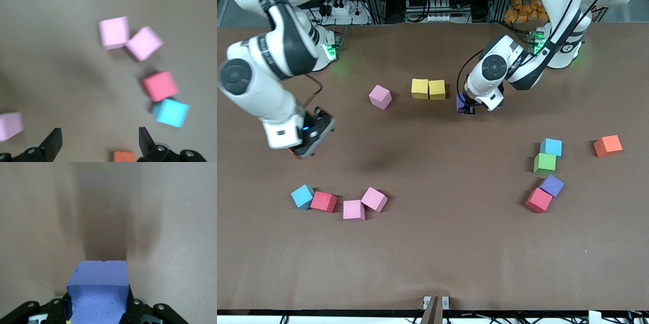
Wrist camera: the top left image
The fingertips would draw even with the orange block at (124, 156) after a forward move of 19 cm.
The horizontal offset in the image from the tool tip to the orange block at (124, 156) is 6 cm right.
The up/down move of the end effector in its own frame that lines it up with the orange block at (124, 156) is 18 cm down.
